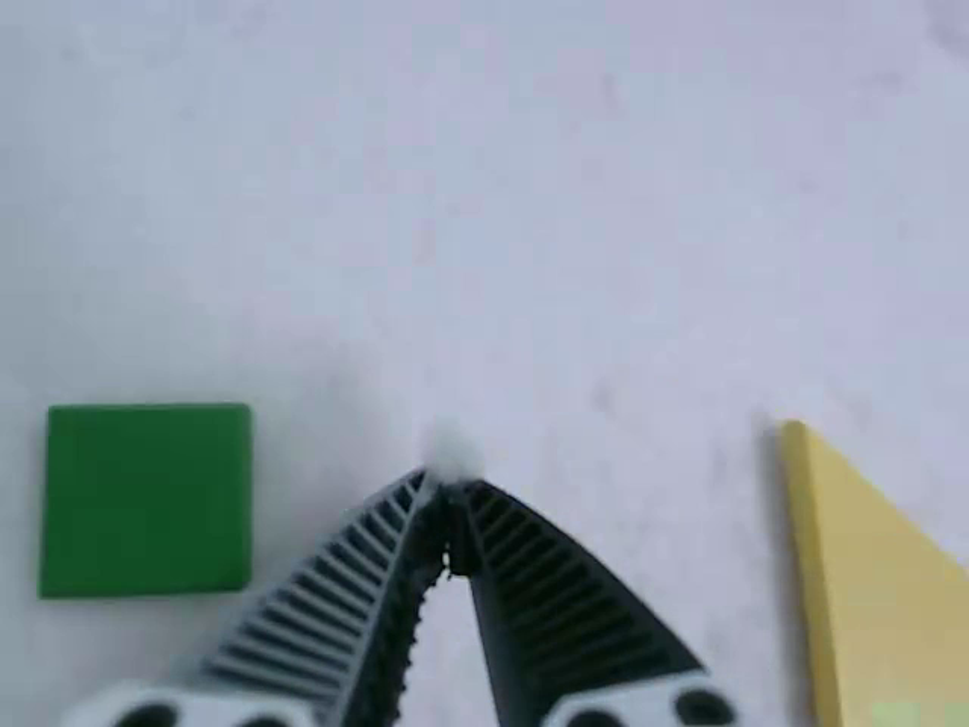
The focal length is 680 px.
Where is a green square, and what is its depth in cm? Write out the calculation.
Position in the image: (149, 497)
Edges: (145, 405), (145, 594)
Size in pixels = 594 − 405 = 189 px
Real size ≈ 3.5 cm
Depth = focal length × real size ÷ size in pixels = 680 × 3.5 ÷ 189 = 12.6 cm
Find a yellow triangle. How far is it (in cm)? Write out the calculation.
Position in the image: (871, 574)
Edges: (798, 584), (957, 563)
Size in pixels = √((957 − 798)² + (584 − 563)²) = 160 px
Real size ≈ 3.4 cm
Depth = focal length × real size ÷ size in pixels = 680 × 3.4 ÷ 160 = 14.4 cm
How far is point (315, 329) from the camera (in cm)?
14.9
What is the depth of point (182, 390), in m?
0.143
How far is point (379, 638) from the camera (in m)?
0.088
